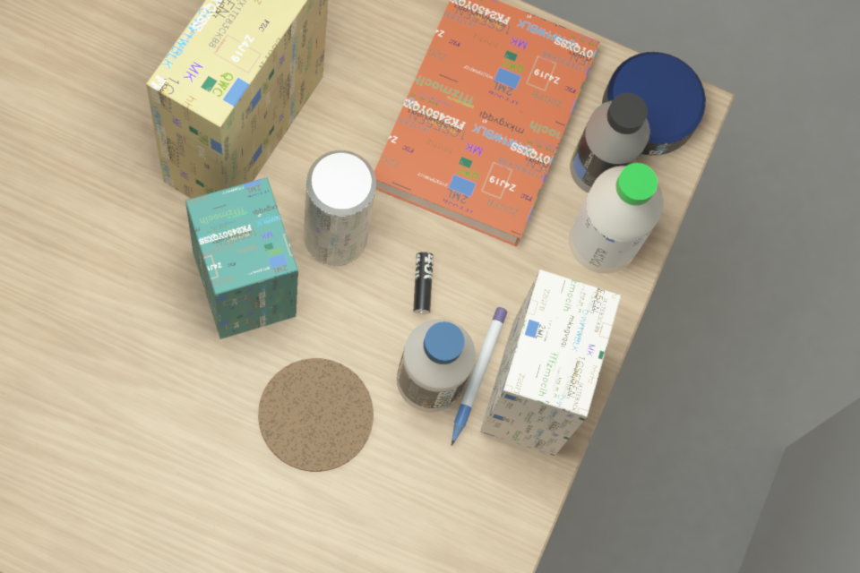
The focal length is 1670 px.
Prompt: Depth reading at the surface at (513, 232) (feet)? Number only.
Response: 4.5

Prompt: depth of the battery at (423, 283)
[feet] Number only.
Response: 4.5

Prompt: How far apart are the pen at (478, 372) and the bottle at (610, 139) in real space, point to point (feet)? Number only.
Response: 0.7

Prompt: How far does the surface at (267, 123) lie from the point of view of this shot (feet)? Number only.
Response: 4.4

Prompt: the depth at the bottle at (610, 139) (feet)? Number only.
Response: 4.4

